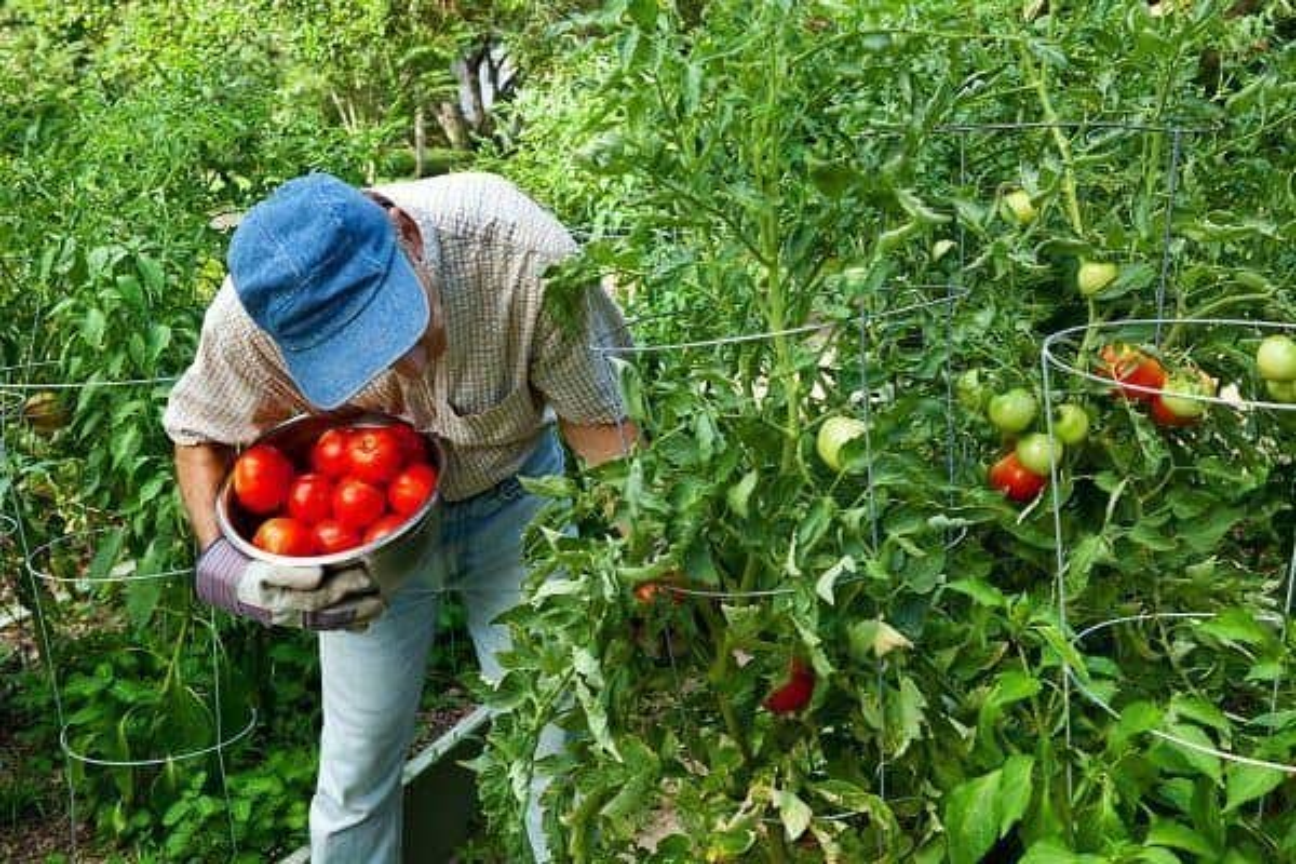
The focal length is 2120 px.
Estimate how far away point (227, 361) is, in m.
2.589
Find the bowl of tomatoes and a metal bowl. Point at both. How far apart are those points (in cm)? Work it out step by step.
Bowl of tomatoes: pixel (335, 493), depth: about 257.0 cm
Metal bowl: pixel (366, 556), depth: about 245.8 cm
Gap in the image plane: about 8.6 cm
Depth gap = 257.0 - 245.8 = 11.2 cm
Straight-line distance = sqrt(gap in the image plane^2 + depth gap^2) = sqrt(8.6^2 + 11.2^2) = 14.1 cm
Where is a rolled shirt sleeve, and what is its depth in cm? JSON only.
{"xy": [230, 381], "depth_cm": 261.8}
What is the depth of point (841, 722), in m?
2.233
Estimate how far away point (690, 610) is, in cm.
221.4
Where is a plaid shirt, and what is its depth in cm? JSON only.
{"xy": [476, 359], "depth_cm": 260.9}
